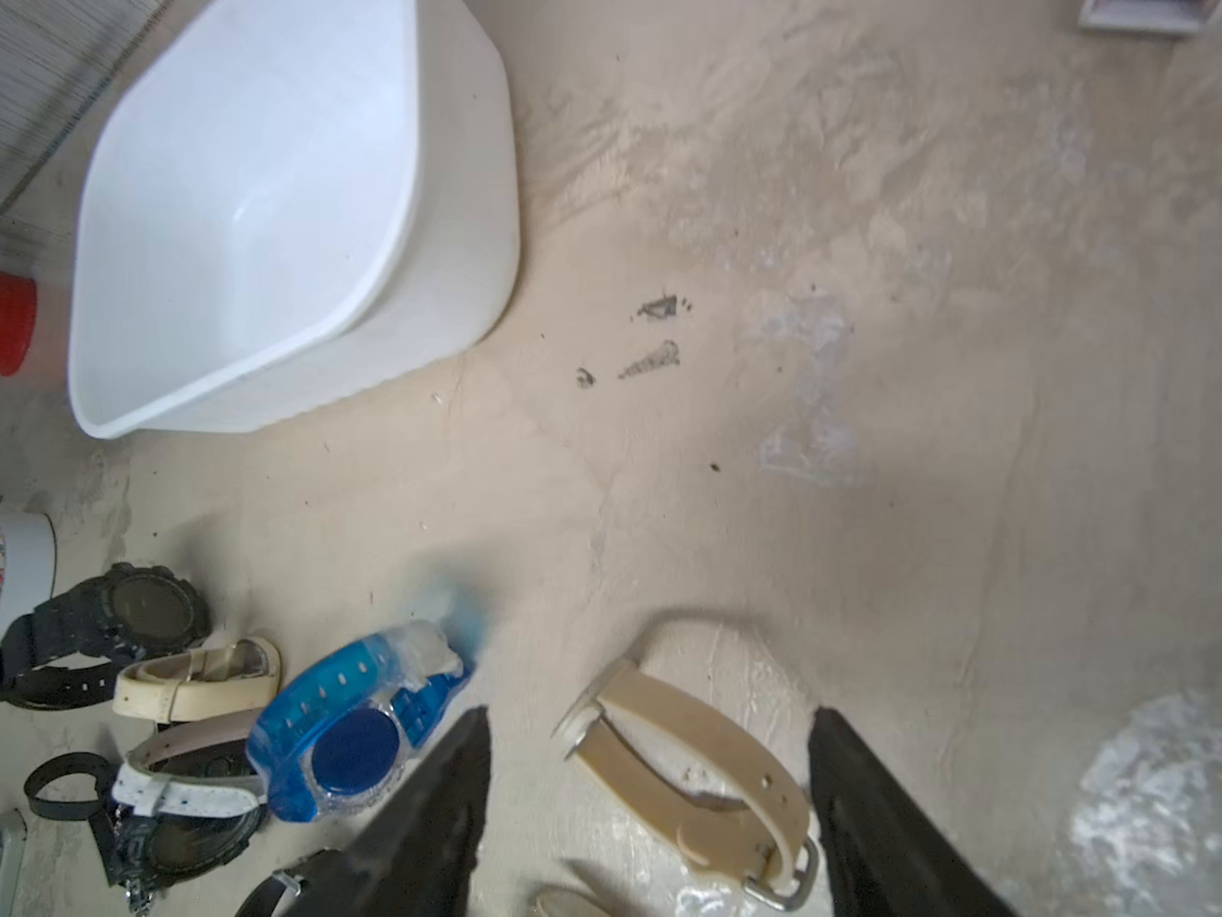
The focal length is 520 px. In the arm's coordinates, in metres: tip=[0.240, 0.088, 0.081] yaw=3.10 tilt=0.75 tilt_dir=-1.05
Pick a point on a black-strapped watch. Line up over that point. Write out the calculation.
Black-strapped watch: at (133, 616)
Spot straight below the gripper: (761, 662)
Offset right in the picture ≈ -0.313 m
Offset up in the picture ≈ -0.004 m
Picture right, in the arm's axes = (cos(yaw), sin(yaw)) = (cos(3.10), sin(3.10)) = (-0.999, 0.042)
Picture up, in the arm's axes = (-sin(yaw), cos(yaw)) = (-0.042, -0.999)
Move = offset right * picture right + offset up * picture up = -0.313 * (-0.999, 0.042) + (-0.004) * (-0.042, -0.999) = (0.313, -0.009) m
New position = tip + move = (0.240, 0.088) + (0.313, -0.009) = (0.553, 0.079) m
Distance to move = sqrt(0.313^2 + (-0.009)^2) = 0.313 m
Lined up to begin with (within 0.02 m)? 0.313 >= 0.02, so no
